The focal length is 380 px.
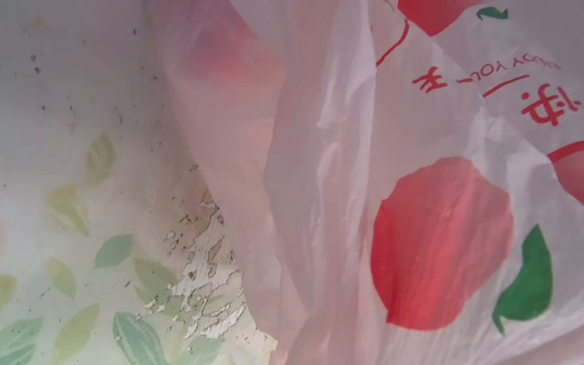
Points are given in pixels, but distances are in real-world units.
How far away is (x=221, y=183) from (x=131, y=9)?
117 mm

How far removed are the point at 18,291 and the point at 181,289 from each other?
0.10 meters

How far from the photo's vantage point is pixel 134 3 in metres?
0.26

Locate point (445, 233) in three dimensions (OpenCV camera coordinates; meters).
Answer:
(0.037, 0.012, 0.094)

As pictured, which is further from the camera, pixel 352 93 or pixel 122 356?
pixel 122 356

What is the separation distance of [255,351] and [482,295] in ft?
0.73

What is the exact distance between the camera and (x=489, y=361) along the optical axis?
8.1cm

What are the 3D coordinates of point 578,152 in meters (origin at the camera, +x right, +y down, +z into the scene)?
(0.096, -0.008, 0.137)

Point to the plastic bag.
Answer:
(423,170)

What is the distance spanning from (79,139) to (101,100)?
2.7 centimetres

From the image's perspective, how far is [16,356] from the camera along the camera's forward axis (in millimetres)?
207

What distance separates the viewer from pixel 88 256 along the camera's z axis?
0.23 metres

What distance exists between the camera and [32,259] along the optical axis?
217 millimetres

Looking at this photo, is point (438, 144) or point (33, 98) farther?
point (33, 98)

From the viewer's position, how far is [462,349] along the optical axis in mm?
81

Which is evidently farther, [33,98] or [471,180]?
[33,98]

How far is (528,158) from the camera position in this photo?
10.8cm

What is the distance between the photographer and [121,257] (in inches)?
9.42
